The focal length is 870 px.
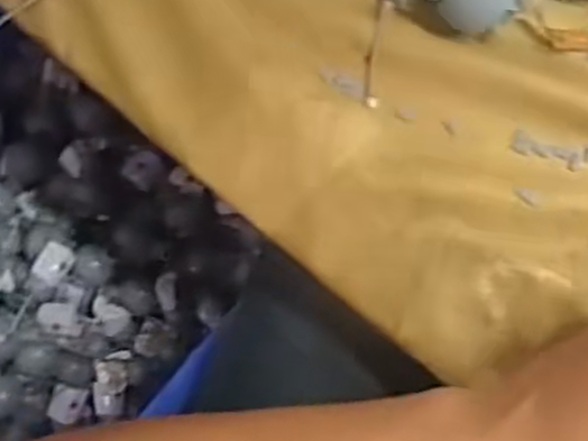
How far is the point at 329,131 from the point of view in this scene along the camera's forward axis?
0.384 meters

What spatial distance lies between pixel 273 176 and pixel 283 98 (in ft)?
0.115

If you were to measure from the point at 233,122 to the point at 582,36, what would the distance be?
0.156 meters

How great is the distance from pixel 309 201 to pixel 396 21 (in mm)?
87

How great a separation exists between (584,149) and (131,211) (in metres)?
0.470

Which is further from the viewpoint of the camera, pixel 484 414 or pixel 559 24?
pixel 559 24

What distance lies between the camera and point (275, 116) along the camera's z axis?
1.272ft

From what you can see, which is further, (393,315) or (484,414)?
(393,315)

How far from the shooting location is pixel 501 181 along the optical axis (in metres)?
0.368

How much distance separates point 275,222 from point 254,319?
112 millimetres

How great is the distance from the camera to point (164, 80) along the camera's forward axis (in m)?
0.401

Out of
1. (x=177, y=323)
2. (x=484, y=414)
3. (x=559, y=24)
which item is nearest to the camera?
(x=484, y=414)

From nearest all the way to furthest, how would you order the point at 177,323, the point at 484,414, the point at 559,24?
the point at 484,414
the point at 559,24
the point at 177,323

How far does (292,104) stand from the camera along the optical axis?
38.7 centimetres

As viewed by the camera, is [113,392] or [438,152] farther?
[113,392]

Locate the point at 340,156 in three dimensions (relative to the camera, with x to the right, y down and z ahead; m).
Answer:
(0.021, -0.028, 0.383)

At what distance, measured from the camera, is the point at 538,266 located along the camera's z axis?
0.366m

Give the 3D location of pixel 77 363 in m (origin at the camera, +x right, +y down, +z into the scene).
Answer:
(-0.185, 0.123, 0.766)

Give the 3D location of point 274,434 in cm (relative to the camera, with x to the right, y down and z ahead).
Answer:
(-0.7, 7.7, 31.4)

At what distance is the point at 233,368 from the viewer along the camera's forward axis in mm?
495

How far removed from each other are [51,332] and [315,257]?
1.395ft

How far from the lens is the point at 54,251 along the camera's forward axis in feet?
2.355

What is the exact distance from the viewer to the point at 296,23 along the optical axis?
388mm
